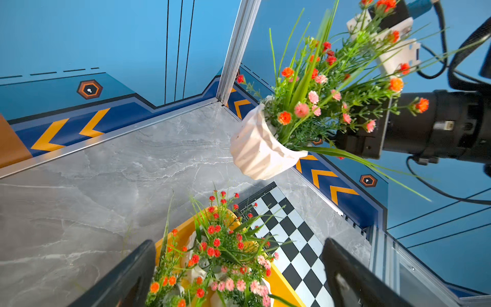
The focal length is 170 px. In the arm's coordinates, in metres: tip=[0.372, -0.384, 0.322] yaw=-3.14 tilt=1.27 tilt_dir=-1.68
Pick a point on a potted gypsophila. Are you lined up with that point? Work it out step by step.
Potted gypsophila: pixel (326, 98)
Spot straight below the gripper: (194, 291)
Offset right in the image ≈ 0.062 m
Offset up in the image ≈ 0.106 m
Image right, in the arm's axes = (cos(yaw), sin(yaw)) = (cos(-3.14), sin(-3.14)) = (-1.000, -0.002)
Image up, in the arm's axes = (-sin(yaw), cos(yaw)) = (0.002, -1.000)
Move = offset right * image right + offset up * image up = 0.062 * (-1.000, -0.002) + 0.106 * (0.002, -1.000) = (-0.062, -0.106) m
Goal = tip + move = (0.372, -0.384) + (-0.062, -0.106) = (0.310, -0.490) m
Length of the move = sqrt((-0.062)^2 + (-0.106)^2) = 0.123 m
Lined up (within 0.02 m)? 0.123 >= 0.02, so no
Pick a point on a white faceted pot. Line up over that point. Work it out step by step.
White faceted pot: pixel (261, 157)
Spot straight below the gripper: (194, 291)
Offset right in the image ≈ 0.042 m
Offset up in the image ≈ 0.111 m
Image right, in the arm's axes = (cos(yaw), sin(yaw)) = (cos(-3.14), sin(-3.14)) = (-1.000, -0.002)
Image up, in the arm's axes = (-sin(yaw), cos(yaw)) = (0.002, -1.000)
Move = offset right * image right + offset up * image up = 0.042 * (-1.000, -0.002) + 0.111 * (0.002, -1.000) = (-0.042, -0.111) m
Goal = tip + move = (0.372, -0.384) + (-0.042, -0.111) = (0.330, -0.495) m
Length of the move = sqrt((-0.042)^2 + (-0.111)^2) = 0.119 m
Lined up before moving (within 0.02 m)? 0.119 >= 0.02, so no
